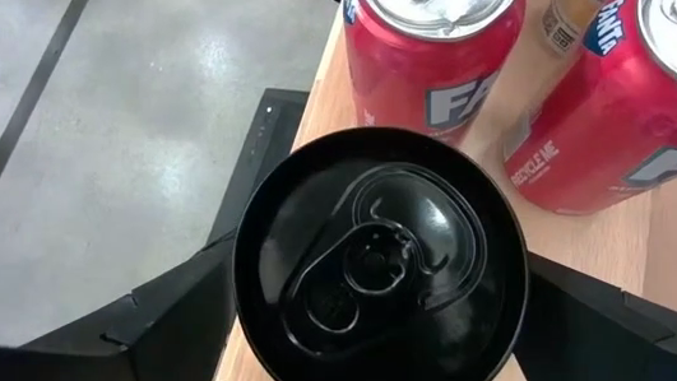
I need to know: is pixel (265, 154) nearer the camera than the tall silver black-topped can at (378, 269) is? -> nope
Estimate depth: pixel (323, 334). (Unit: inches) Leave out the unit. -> 3.5
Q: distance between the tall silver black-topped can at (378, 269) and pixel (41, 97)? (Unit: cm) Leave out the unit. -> 182.1
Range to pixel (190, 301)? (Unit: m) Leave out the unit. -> 0.076
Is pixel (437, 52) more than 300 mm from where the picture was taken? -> nope
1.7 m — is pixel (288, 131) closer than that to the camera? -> yep
